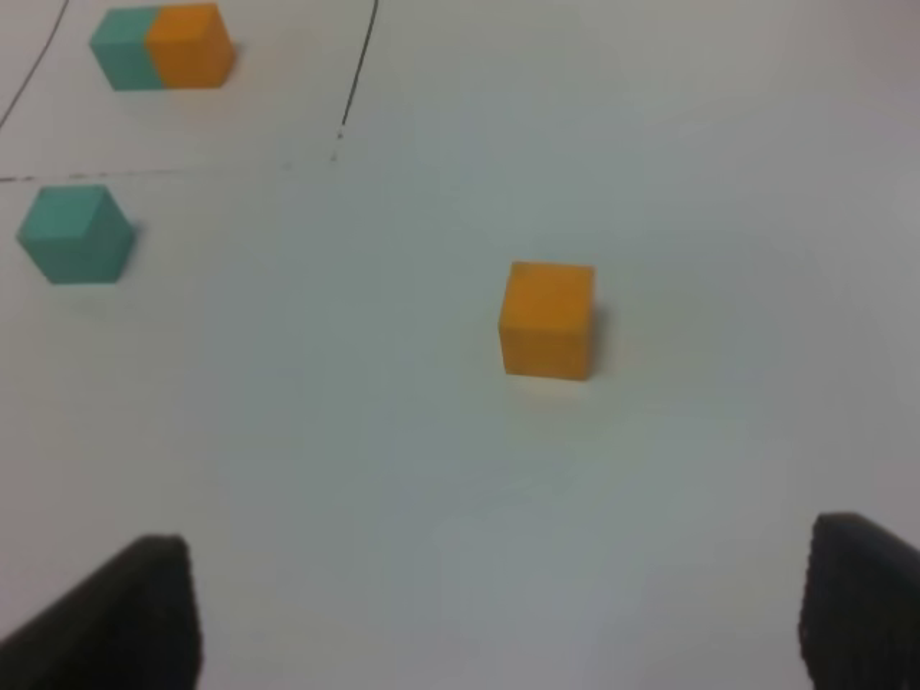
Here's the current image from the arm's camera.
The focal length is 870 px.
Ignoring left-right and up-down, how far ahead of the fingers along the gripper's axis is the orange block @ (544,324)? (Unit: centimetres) 26.6 centimetres.
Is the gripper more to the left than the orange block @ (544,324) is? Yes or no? Yes.
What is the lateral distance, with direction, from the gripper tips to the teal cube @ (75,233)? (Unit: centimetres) 19.8 centimetres to the left.
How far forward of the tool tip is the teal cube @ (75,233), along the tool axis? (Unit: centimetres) 36.5 centimetres.
